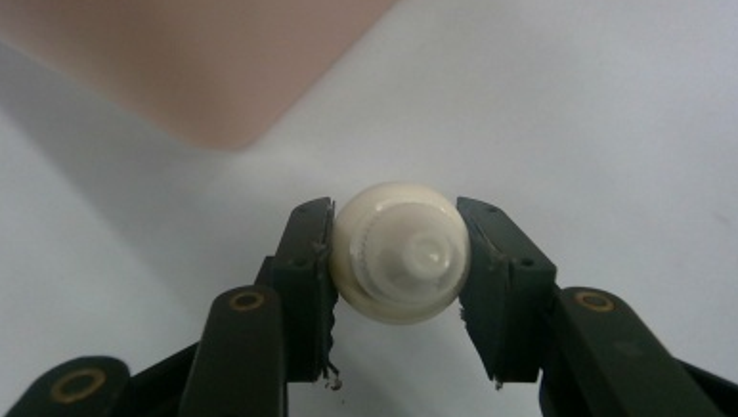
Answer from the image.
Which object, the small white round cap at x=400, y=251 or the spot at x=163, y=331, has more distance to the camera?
The spot at x=163, y=331 sits farther back.
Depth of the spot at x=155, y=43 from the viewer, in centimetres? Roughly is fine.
7cm.
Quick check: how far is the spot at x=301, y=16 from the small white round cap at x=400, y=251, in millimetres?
Straight line: 65mm.
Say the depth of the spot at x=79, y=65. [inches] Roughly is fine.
I'd estimate 3in.
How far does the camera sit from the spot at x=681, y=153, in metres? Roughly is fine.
The spot at x=681, y=153 sits about 0.15m away.
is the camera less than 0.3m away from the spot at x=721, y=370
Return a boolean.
true
